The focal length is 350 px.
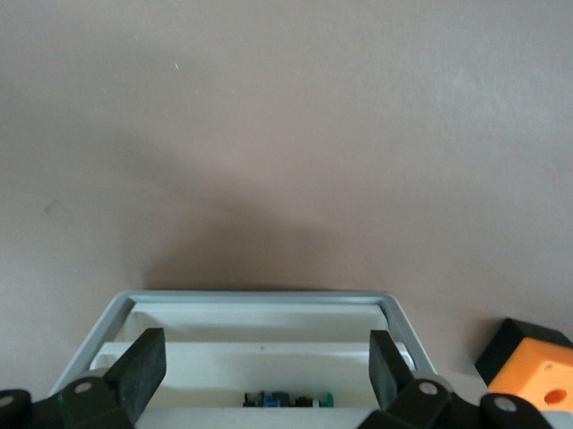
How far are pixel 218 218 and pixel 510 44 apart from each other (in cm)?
28.9

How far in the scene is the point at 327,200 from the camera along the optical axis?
1.075ft

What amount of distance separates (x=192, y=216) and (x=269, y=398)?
17.9 cm

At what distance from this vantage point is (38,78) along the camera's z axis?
28.3 centimetres

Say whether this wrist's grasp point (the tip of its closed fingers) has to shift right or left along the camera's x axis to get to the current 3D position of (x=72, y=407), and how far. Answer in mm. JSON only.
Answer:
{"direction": "left", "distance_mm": 50}

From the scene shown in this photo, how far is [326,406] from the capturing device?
0.974 feet

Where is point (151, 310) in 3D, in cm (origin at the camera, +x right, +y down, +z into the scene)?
(-13.6, 9.1, 34.2)

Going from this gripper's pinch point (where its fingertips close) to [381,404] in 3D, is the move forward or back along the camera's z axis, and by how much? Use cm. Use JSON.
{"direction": "back", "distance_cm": 3.3}

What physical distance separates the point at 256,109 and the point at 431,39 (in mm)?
151

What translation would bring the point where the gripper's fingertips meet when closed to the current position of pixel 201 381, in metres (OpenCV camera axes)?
(-0.065, 0.078, 0.133)

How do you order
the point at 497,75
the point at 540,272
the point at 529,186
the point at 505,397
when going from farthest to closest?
1. the point at 540,272
2. the point at 529,186
3. the point at 497,75
4. the point at 505,397

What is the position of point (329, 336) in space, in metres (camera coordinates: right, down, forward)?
(0.041, 0.121, 0.354)

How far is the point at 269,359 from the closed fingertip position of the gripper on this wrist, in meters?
0.130

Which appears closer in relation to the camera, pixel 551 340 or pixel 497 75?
pixel 497 75

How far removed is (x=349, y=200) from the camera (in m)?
0.328

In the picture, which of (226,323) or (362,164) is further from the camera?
(226,323)

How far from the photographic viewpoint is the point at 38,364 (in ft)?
1.329

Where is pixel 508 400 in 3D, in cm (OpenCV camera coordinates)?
(6.0, 5.0, 9.5)

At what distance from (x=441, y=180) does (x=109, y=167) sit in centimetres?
30.5

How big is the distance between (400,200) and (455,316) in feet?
0.521

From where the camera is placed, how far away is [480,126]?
30.2cm

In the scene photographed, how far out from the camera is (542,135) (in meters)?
0.305

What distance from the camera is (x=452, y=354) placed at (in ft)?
1.327

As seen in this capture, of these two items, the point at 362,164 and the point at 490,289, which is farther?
the point at 490,289

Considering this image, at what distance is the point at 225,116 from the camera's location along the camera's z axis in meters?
0.297

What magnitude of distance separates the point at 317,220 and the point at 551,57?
0.772 feet

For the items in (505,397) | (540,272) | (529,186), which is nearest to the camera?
(505,397)
